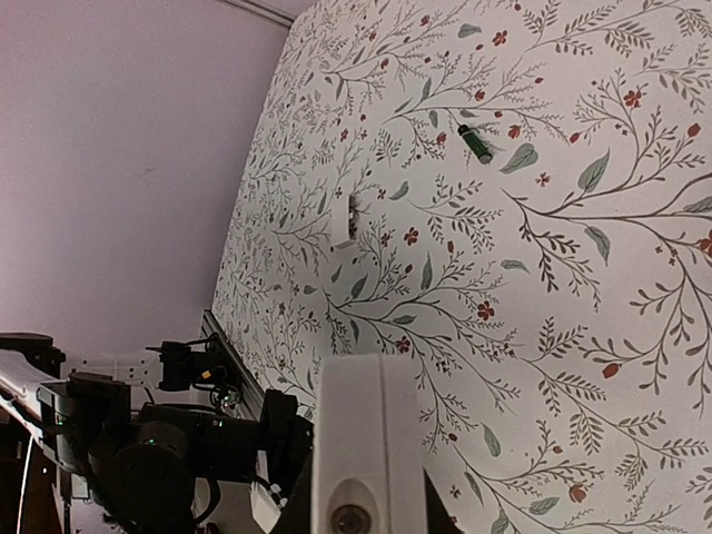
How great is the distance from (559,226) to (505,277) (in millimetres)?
53

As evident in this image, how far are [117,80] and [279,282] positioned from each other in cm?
57.8

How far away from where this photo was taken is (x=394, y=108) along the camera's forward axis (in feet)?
1.269

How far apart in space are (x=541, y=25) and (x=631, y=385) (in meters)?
0.276

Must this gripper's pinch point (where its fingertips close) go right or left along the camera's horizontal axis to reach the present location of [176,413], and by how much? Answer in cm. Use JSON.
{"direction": "left", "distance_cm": 14.8}

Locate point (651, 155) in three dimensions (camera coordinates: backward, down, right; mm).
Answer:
(-175, -67, 177)

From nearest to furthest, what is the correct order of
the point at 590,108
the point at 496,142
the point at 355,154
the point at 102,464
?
the point at 102,464, the point at 590,108, the point at 496,142, the point at 355,154

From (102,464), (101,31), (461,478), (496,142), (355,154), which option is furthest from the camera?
(101,31)

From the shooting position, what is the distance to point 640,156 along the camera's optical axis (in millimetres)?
181

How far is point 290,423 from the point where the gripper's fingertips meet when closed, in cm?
21.9

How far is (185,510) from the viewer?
185mm

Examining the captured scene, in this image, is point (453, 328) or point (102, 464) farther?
point (453, 328)

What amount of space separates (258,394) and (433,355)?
35.9 centimetres

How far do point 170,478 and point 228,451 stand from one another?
0.078 m

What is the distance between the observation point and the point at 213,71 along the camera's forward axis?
2.425 feet

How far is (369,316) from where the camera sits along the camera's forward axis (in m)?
0.368

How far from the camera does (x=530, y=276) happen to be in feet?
0.780

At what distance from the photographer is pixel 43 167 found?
1.905 feet

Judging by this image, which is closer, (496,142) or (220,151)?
(496,142)

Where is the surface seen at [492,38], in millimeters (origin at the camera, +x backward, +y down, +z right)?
(-287, -206, 122)

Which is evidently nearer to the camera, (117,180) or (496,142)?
(496,142)

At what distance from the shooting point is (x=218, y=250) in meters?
0.850

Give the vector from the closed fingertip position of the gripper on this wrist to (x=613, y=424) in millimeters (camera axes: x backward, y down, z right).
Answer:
(-79, 39, 147)

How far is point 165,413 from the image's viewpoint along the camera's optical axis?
0.863 feet

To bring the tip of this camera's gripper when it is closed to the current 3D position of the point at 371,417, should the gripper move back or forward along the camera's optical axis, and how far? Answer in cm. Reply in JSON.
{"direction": "back", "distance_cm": 2.6}

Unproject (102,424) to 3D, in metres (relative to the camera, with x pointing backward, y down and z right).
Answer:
(-0.232, 0.123, -0.198)

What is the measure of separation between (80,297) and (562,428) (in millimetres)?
890
